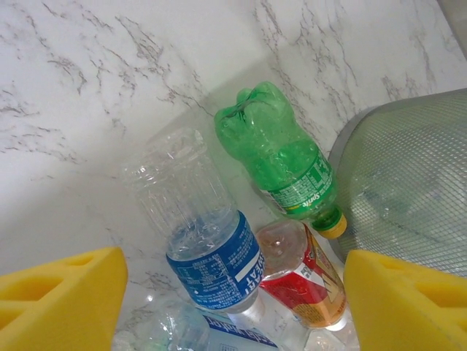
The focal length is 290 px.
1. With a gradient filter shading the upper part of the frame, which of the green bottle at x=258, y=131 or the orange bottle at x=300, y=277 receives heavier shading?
The green bottle.
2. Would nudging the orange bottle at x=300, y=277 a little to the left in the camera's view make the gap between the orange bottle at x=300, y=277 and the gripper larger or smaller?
Smaller.
